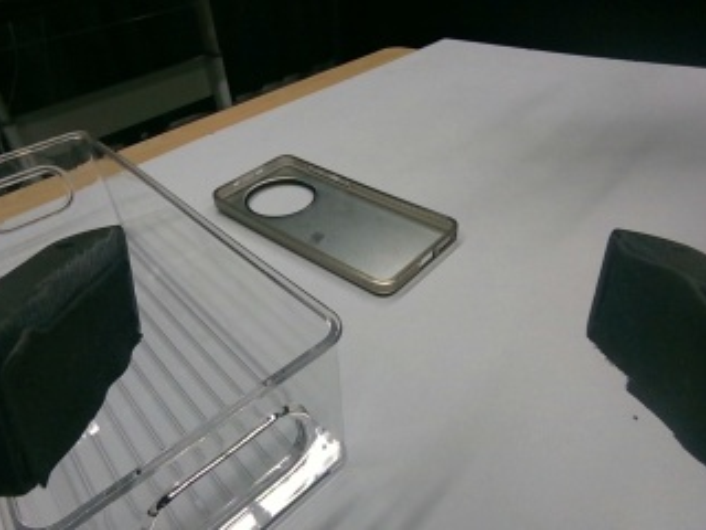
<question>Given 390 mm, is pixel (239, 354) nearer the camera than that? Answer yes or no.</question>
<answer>Yes</answer>
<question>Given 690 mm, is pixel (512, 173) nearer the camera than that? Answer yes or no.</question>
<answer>Yes</answer>
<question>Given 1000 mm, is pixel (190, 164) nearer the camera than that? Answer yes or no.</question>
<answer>Yes</answer>
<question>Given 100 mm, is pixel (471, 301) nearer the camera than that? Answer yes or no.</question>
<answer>No</answer>
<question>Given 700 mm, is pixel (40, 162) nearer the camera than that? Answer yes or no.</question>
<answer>Yes</answer>
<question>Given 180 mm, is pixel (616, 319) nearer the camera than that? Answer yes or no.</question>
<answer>Yes</answer>
